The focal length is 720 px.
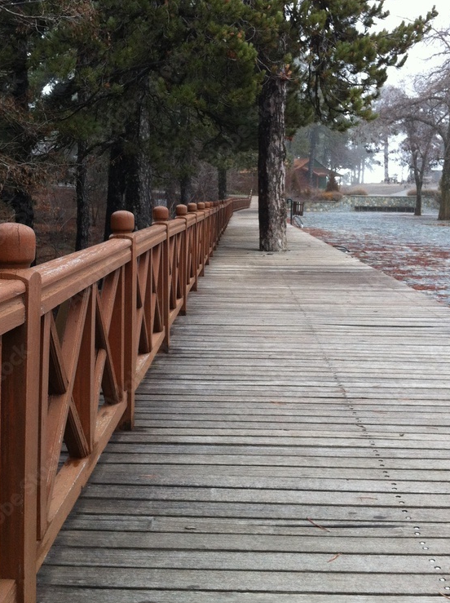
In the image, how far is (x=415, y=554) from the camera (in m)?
2.65

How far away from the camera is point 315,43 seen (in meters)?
12.4

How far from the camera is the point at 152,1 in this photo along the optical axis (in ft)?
39.5

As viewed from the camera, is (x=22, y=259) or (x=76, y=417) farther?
(x=76, y=417)

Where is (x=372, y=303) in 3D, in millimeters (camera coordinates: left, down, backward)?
(-1696, 16, -8311)

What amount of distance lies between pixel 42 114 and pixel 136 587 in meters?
11.9

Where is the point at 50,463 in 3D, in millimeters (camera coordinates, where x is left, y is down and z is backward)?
(533, 493, -2238)

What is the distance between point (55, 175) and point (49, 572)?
37.9 feet

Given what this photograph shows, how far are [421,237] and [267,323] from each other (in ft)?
59.9

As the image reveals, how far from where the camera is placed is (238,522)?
289cm

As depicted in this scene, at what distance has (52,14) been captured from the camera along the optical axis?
11596mm

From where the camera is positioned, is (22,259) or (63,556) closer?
(22,259)

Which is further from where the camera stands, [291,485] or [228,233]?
[228,233]

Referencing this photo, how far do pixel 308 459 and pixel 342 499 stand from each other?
47 centimetres

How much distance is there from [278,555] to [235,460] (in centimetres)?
93

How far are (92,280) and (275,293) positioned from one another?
6434 millimetres

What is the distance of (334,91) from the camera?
42.3 ft

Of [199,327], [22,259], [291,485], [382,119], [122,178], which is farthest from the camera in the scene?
[382,119]

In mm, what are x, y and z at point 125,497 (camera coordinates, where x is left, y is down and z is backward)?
(420, 828, -3108)

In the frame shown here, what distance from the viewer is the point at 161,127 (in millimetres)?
17100

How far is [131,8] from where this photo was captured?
39.0 feet

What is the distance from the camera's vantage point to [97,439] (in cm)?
304

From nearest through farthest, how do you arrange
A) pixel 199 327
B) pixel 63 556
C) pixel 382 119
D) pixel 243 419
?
pixel 63 556 → pixel 243 419 → pixel 199 327 → pixel 382 119
